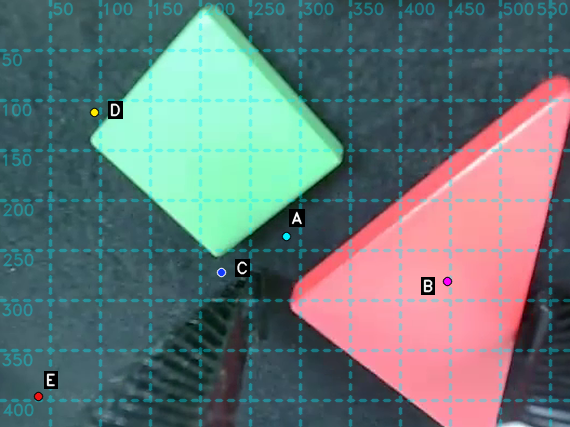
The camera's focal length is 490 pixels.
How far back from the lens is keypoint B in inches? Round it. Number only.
4

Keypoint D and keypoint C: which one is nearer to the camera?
keypoint D

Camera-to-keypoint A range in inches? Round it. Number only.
5

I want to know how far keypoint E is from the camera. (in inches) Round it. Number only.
6

